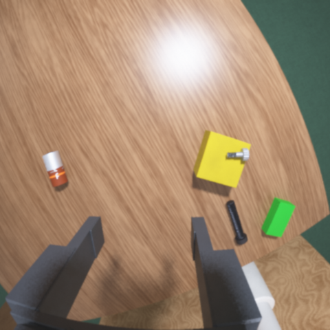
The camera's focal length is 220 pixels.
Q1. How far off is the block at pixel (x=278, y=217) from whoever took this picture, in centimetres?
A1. 37.1 cm.

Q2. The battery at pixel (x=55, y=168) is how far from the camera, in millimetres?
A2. Looks like 362 mm.

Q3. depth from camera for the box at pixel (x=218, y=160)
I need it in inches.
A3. About 12.8 in from the camera.

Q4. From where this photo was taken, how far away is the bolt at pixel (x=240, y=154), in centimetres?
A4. Approximately 30.8 cm.

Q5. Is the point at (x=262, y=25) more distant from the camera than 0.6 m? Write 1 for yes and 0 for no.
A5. 1

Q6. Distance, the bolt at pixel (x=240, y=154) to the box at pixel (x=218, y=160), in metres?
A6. Estimated: 0.036 m.

